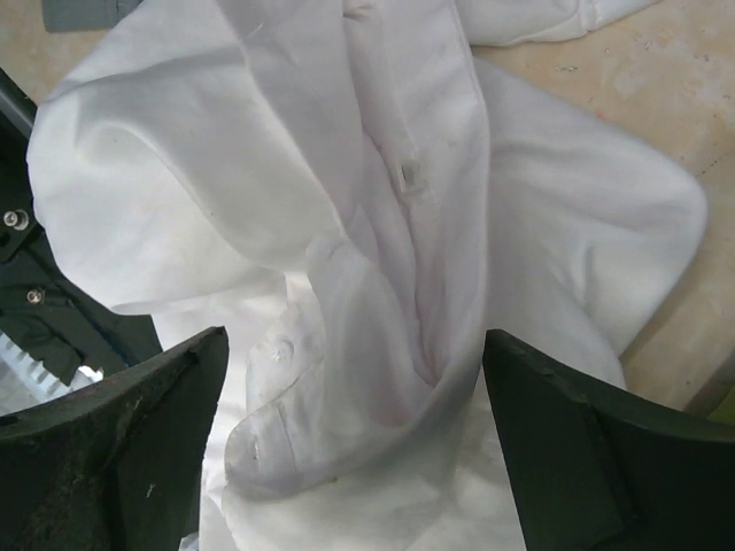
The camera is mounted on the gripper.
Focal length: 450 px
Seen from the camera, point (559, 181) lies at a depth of one hundred ninety-seven millimetres.
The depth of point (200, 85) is one hundred fifty-nine millimetres.
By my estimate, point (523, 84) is two hundred twenty-one millimetres from the camera.
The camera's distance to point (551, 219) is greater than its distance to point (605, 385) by ninety-eight millimetres.
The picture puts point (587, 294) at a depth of one hundred ninety-three millimetres.
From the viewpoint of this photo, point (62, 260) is one hundred eighty-eight millimetres away.
